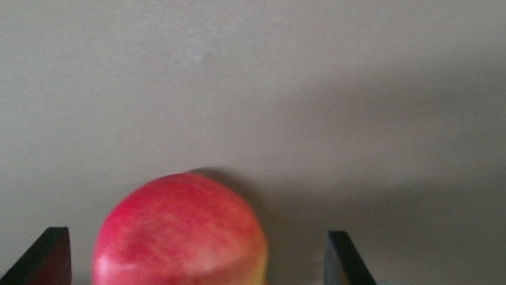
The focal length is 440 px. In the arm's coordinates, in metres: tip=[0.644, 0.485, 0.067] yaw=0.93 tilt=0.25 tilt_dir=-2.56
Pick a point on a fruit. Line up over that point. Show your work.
Fruit: pixel (183, 261)
Going straight down, the gripper lands at: (212, 225)
Gap right in the image ≈ -0.010 m
Gap up in the image ≈ -0.012 m
Image right, in the arm's axes = (cos(yaw), sin(yaw)) = (cos(0.93), sin(0.93)) = (0.598, 0.802)
Image up, in the arm's axes = (-sin(yaw), cos(yaw)) = (-0.802, 0.598)
Move = gap right × image right + gap up × image up = -0.010 × (0.598, 0.802) + (-0.012) × (-0.802, 0.598) = (0.004, -0.015) m
Target = tip + move = (0.644, 0.485) + (0.004, -0.015) = (0.648, 0.470) m
Distance to move = √(0.004² + (-0.015)²) = 0.016 m
Already lined up (within 0.02 m)? 0.016 < 0.02, so yes
